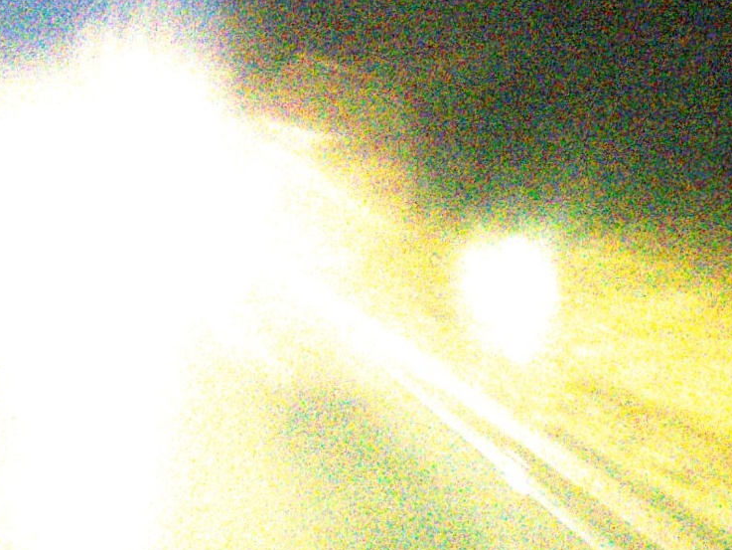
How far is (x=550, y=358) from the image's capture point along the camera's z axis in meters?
12.7

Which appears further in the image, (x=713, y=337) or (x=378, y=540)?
(x=713, y=337)

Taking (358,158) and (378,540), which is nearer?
(378,540)

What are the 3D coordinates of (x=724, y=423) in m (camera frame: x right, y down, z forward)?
(2.04, 0.80, 9.49)

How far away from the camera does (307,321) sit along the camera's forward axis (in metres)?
18.3

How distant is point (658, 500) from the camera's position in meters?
7.86

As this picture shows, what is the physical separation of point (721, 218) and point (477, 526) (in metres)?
8.71

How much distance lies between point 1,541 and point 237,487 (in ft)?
5.85

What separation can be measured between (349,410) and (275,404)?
0.56 metres

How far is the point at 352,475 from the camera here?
8628 millimetres

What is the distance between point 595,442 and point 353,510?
2235 mm

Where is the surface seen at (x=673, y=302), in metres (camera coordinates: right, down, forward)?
(2.37, 0.20, 12.75)

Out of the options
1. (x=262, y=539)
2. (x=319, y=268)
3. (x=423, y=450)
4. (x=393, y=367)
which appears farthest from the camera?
(x=319, y=268)

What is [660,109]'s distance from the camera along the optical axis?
1941 cm

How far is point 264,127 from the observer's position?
234 ft

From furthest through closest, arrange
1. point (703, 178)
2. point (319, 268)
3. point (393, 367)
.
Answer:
point (319, 268)
point (703, 178)
point (393, 367)

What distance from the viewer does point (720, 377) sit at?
33.8 feet

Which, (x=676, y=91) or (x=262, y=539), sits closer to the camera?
(x=262, y=539)

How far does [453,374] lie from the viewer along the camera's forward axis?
13216 mm

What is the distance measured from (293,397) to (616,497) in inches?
160

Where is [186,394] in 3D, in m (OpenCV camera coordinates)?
(-1.32, 0.84, 11.77)

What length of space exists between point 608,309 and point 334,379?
7.74ft

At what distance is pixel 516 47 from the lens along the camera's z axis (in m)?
30.8
